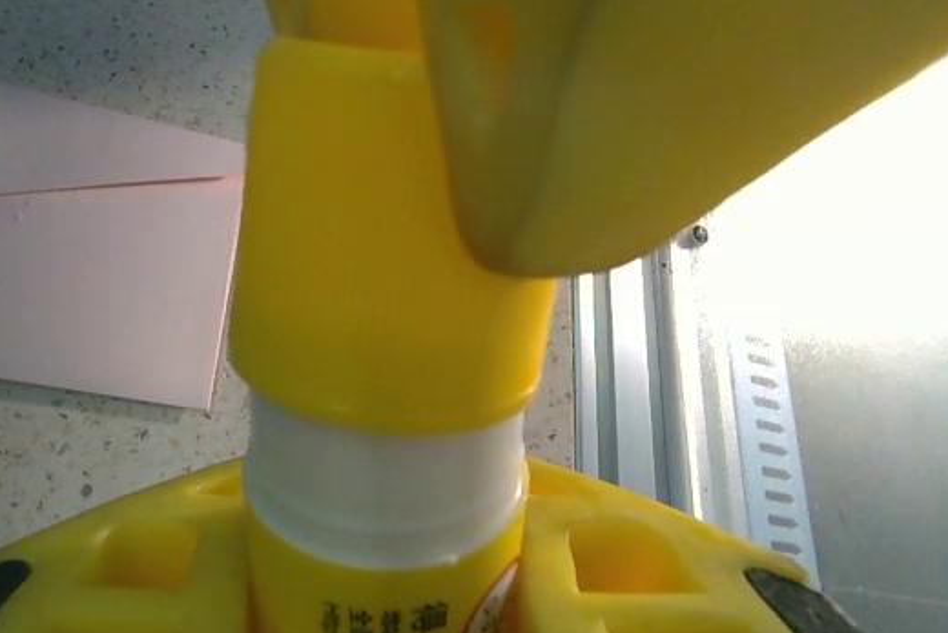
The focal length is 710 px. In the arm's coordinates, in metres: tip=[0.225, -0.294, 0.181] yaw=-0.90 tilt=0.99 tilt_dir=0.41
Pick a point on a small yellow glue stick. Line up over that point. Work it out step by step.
Small yellow glue stick: at (381, 515)
Going straight down, the gripper lands at: (196, 543)
Gap right in the image ≈ -0.015 m, after correcting for the viewing angle (in raw pixels, the point is right of the landing spot)
Gap up in the image ≈ -0.006 m, after correcting for the viewing angle (in raw pixels, the point is above the landing spot)
Image right, in the arm's axes = (cos(yaw), sin(yaw)) = (cos(-0.90), sin(-0.90)) = (0.622, -0.783)
Image up, in the arm's axes = (-sin(yaw), cos(yaw)) = (0.783, 0.622)
Move = gap right × image right + gap up × image up = -0.015 × (0.622, -0.783) + (-0.006) × (0.783, 0.622) = (-0.014, 0.008) m
Target = tip + move = (0.225, -0.294) + (-0.014, 0.008) = (0.211, -0.286) m
Length of the move = √((-0.014)² + 0.008²) = 0.016 m
Lined up before the move (within 0.02 m)? 0.016 < 0.02, so yes
